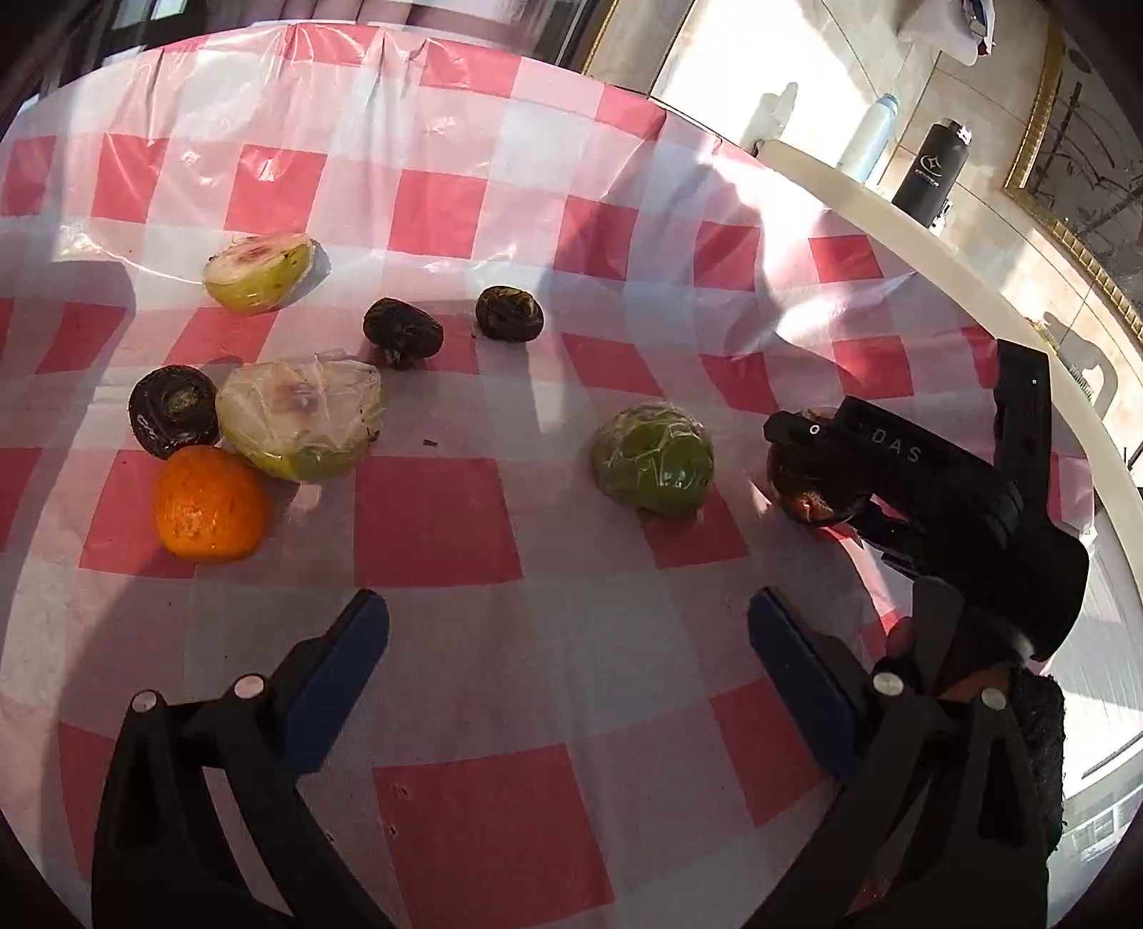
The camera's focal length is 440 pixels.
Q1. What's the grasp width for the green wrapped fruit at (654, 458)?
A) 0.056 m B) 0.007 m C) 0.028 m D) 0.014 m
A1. A

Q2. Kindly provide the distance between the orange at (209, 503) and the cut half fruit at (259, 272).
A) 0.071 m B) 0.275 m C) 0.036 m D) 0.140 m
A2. D

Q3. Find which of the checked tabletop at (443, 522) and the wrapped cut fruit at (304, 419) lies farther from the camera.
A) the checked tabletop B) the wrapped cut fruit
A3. A

